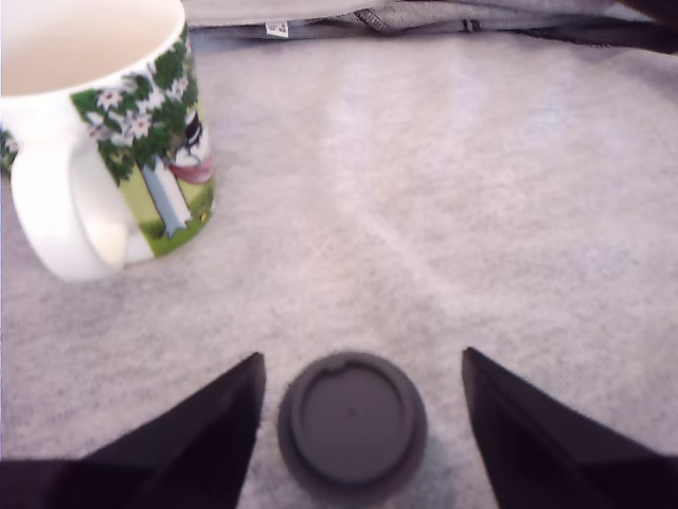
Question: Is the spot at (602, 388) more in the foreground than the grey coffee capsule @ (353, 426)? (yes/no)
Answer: No.

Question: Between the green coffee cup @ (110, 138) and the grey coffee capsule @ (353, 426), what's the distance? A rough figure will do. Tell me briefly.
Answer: 104mm

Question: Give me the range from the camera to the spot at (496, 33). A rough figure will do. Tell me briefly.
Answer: Roughly 317mm from the viewpoint.

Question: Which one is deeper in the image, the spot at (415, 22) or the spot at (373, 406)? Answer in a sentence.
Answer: The spot at (415, 22) is farther.

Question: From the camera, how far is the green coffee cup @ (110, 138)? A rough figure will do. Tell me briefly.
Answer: About 138mm.

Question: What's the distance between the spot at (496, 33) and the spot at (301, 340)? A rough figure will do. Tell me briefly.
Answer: approx 256mm

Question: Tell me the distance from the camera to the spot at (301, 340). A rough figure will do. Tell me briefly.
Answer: Around 171mm.

